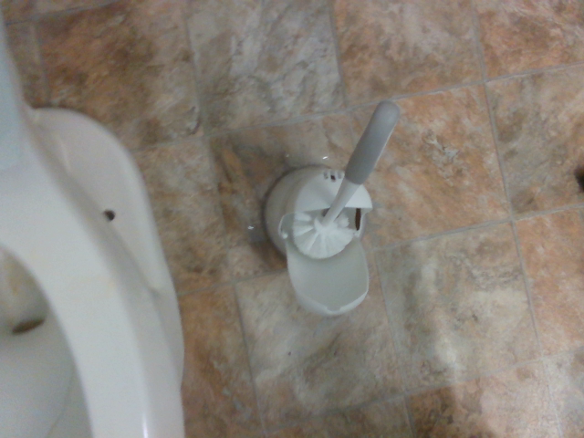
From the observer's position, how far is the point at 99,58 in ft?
2.408

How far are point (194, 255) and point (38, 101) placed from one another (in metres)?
0.282

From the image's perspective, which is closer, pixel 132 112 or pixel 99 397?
pixel 99 397

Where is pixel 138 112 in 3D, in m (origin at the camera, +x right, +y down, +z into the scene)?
(-0.206, -0.132, 0.739)

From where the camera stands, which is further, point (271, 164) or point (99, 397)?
point (271, 164)

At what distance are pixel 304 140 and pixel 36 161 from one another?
43.5 cm

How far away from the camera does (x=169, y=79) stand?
743 millimetres

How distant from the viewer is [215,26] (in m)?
0.751

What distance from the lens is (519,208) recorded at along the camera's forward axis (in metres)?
0.794

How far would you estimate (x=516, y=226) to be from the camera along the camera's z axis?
0.793 meters

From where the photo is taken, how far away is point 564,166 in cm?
80.1

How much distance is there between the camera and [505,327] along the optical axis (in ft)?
2.592

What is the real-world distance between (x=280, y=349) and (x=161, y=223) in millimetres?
234

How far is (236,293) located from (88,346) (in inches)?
15.07

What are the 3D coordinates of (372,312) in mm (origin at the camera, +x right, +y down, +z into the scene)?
(110, 140, 771)

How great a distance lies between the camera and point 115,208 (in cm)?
71.4

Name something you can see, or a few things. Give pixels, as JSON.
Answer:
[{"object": "brush", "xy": [351, 187]}]
